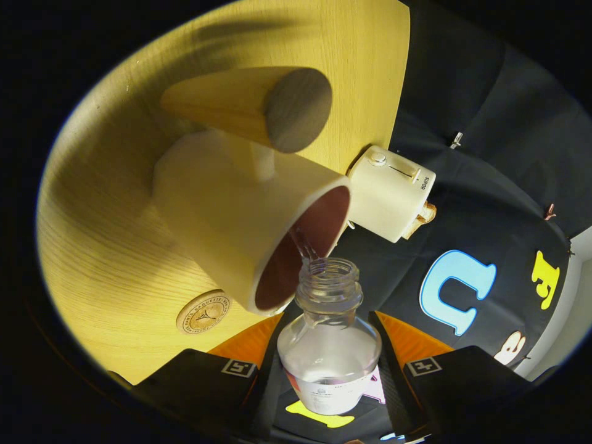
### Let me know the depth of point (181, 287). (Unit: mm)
About 167 mm.

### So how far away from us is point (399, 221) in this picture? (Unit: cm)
Depth: 35.5 cm.

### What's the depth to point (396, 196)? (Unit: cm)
I'd say 32.1 cm.

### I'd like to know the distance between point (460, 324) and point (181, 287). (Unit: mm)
Straight line: 760 mm.

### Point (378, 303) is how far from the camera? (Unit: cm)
It's 52.4 cm away.

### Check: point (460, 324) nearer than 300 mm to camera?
No.

